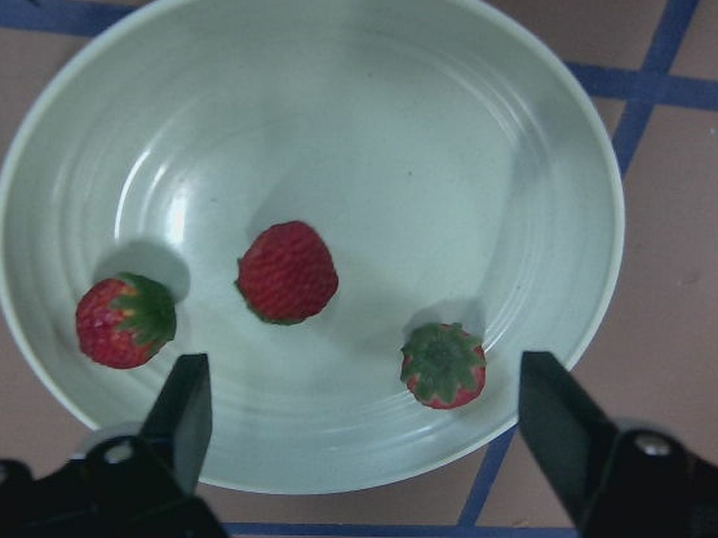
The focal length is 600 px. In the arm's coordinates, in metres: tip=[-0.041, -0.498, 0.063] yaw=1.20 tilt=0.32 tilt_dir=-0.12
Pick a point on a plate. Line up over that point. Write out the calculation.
Plate: pixel (364, 102)
Going straight down, the gripper lands at: (343, 255)
Error right in the picture ≈ 0.006 m
Error up in the picture ≈ 0.055 m
Picture right, in the arm's axes = (cos(yaw), sin(yaw)) = (cos(1.20), sin(1.20)) = (0.362, 0.932)
Picture up, in the arm's axes = (-sin(yaw), cos(yaw)) = (-0.932, 0.362)
Move = error right × picture right + error up × picture up = 0.006 × (0.362, 0.932) + 0.055 × (-0.932, 0.362) = (-0.049, 0.026) m
Target = tip + move = (-0.041, -0.498) + (-0.049, 0.026) = (-0.090, -0.472) m
Distance to move = √((-0.049)² + 0.026²) = 0.055 m
Lined up to begin with (within 0.02 m)? 0.055 ≥ 0.02, so no
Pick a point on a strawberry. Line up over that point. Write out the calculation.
Strawberry: pixel (125, 319)
Going straight down, the gripper lands at: (343, 255)
Error right in the picture ≈ -0.071 m
Error up in the picture ≈ -0.005 m
Picture right, in the arm's axes = (cos(yaw), sin(yaw)) = (cos(1.20), sin(1.20)) = (0.362, 0.932)
Picture up, in the arm's axes = (-sin(yaw), cos(yaw)) = (-0.932, 0.362)
Move = error right × picture right + error up × picture up = -0.071 × (0.362, 0.932) + (-0.005) × (-0.932, 0.362) = (-0.021, -0.068) m
Target = tip + move = (-0.041, -0.498) + (-0.021, -0.068) = (-0.062, -0.566) m
Distance to move = √((-0.021)² + (-0.068)²) = 0.071 m
Lined up to begin with (within 0.02 m)? 0.071 ≥ 0.02, so no
